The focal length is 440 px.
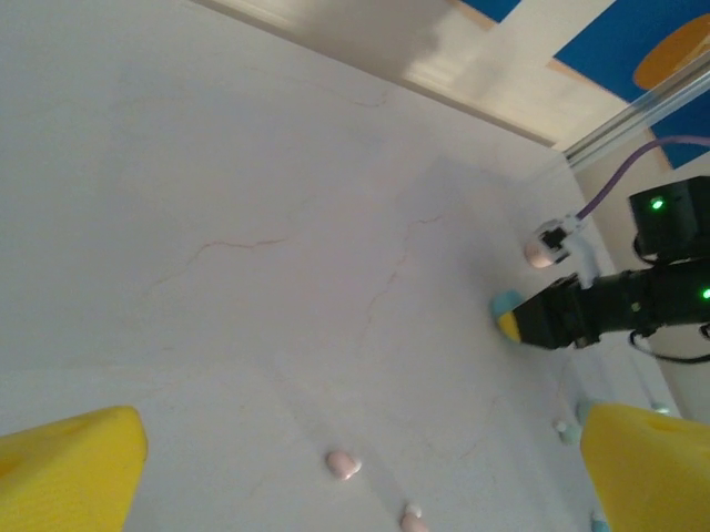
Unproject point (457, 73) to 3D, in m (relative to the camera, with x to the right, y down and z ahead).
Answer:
(0.152, -0.286, 0.647)

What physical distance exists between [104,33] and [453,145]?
44.0 cm

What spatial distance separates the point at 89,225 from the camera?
0.305m

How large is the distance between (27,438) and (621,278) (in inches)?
18.07

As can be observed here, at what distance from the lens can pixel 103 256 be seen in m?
0.301

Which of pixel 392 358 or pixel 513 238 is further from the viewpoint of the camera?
pixel 513 238

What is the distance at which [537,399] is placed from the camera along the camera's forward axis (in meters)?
0.488

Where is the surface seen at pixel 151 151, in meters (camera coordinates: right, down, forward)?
(-0.168, -0.094, 0.357)

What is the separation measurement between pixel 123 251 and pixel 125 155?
85 mm

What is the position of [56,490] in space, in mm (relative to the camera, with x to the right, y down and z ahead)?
(-48, 36, 69)

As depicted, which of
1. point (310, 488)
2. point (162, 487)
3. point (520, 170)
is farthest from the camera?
point (520, 170)

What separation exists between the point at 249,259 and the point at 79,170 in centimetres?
14.0

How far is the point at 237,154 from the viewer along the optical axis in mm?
404

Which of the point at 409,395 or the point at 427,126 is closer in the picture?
the point at 409,395

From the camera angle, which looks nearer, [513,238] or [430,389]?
[430,389]

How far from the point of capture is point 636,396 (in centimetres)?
60.9

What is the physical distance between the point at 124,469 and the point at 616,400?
642 mm

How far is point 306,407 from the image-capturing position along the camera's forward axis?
335mm

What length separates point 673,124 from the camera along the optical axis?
76.6cm

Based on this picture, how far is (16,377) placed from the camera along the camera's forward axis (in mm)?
247

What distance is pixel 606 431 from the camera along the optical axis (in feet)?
0.290

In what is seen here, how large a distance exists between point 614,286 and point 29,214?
0.483 meters

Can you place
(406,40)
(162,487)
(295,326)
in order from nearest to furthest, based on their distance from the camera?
1. (162,487)
2. (295,326)
3. (406,40)
